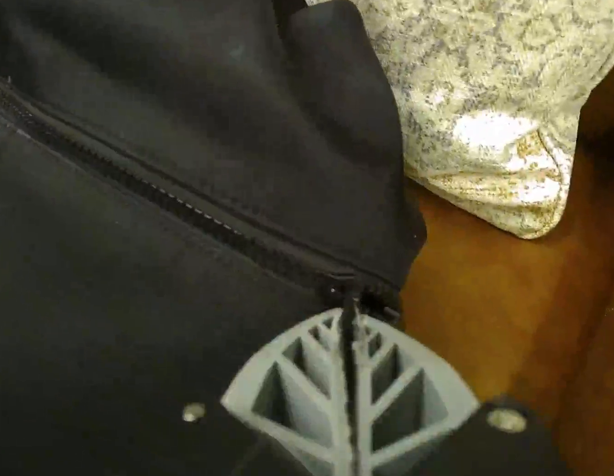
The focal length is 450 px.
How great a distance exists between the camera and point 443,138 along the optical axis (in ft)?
0.88

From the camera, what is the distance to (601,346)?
0.26 metres

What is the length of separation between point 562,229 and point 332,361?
316 millimetres

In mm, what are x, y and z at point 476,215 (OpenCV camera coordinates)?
(129, -17, 331)

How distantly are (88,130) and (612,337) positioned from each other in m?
0.30

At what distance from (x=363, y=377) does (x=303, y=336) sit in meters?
0.02

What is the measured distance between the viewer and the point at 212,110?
154mm

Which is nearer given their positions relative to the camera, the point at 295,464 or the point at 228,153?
the point at 295,464

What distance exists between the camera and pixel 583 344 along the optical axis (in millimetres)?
294

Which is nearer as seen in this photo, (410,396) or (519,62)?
(410,396)

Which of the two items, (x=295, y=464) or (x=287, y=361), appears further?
(x=287, y=361)

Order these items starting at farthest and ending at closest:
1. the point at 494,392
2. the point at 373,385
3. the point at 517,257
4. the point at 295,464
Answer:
1. the point at 517,257
2. the point at 494,392
3. the point at 373,385
4. the point at 295,464

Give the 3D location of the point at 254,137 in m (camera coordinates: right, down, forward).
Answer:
(-0.019, -0.034, 0.152)

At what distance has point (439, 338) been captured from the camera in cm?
30.5

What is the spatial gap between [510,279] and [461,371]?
3.11 inches

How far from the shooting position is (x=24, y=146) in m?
0.17

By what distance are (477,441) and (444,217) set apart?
0.29 meters

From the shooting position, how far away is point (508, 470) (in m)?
0.06

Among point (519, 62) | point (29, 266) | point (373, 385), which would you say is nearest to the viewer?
point (373, 385)

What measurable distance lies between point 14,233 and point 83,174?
0.03 metres

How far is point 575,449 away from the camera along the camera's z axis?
231 millimetres

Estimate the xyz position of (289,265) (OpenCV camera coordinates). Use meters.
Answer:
(-0.006, 0.009, 0.147)

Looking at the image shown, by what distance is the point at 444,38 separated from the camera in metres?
0.22
